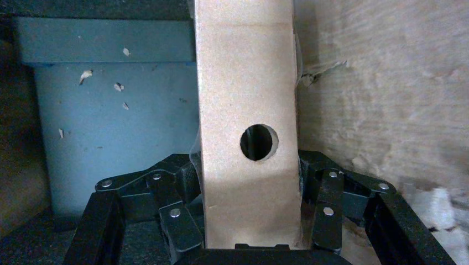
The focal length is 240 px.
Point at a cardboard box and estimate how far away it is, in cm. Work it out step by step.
Pixel: (246, 99)
Opposite edges: (200, 126), (295, 122)
Span in pixels = √((295 - 200)² + (126 - 122)²) = 95 px
Actual span ≈ 4.9 cm
Depth = focal length · actual span / span in pixels = 240 · 4.9 / 95 = 12.4 cm
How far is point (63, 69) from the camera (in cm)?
23.7
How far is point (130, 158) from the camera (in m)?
0.27
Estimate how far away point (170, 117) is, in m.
0.27
